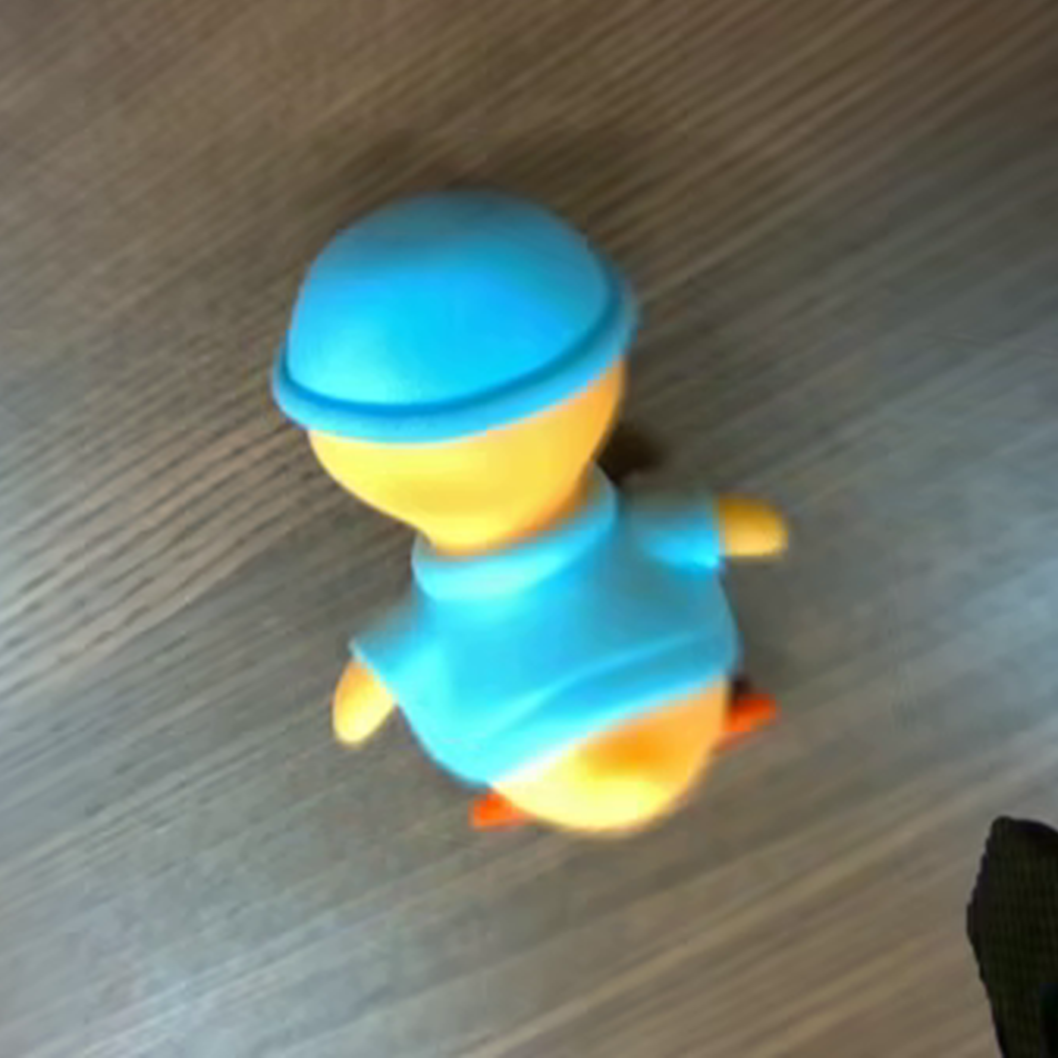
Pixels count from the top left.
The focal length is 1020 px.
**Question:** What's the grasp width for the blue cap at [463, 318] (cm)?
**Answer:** 5.0

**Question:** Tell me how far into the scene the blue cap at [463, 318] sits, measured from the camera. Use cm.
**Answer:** 13.8

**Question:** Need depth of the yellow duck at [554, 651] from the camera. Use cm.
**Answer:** 15.3

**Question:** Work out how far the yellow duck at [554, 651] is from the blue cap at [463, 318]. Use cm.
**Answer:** 5.2

